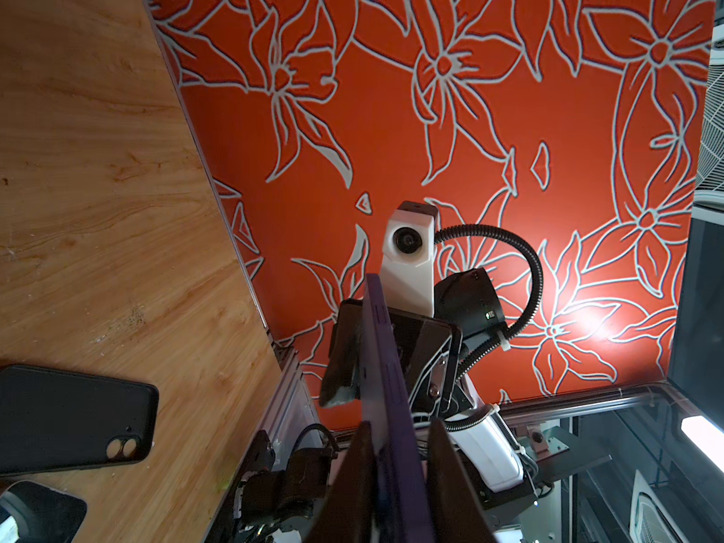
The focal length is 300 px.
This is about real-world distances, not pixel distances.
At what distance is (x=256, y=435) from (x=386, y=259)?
487 mm

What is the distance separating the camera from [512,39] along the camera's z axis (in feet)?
1.653

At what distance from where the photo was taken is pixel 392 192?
2.044ft

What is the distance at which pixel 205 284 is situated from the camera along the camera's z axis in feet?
1.676

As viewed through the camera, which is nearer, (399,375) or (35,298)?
(399,375)

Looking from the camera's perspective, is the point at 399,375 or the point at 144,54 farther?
the point at 144,54

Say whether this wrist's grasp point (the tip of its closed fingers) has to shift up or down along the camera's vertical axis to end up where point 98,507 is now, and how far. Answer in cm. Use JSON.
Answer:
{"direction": "down", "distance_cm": 15.9}

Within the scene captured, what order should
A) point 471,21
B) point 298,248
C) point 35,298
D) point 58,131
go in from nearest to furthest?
point 35,298 < point 58,131 < point 471,21 < point 298,248

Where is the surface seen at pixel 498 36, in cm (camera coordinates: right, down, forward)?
(24.4, -39.0, 50.5)

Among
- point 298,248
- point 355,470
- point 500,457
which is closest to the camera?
point 355,470

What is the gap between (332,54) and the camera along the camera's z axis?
1.799 feet

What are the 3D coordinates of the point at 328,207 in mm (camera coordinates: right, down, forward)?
(-66, -128, 649)

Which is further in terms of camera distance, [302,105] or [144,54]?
[302,105]

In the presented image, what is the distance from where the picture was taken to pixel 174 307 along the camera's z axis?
1.461 ft

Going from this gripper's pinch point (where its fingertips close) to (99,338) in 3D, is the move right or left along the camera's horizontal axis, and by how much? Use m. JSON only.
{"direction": "left", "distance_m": 0.277}

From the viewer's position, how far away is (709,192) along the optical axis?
149.2 cm

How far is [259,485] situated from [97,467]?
0.232m

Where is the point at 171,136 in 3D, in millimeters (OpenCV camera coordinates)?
(-285, -193, 493)

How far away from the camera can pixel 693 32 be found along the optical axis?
463mm

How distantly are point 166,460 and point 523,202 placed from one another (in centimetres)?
69.4

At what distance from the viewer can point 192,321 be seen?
473mm

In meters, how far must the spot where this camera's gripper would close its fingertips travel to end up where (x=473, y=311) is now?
0.217

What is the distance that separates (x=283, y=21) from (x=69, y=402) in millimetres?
583

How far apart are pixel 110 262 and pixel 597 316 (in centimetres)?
89.8

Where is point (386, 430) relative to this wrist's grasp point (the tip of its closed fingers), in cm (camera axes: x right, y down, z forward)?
(-0.3, -0.8, -1.2)

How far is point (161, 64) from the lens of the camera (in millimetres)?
497

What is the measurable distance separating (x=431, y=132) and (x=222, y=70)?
1.312ft
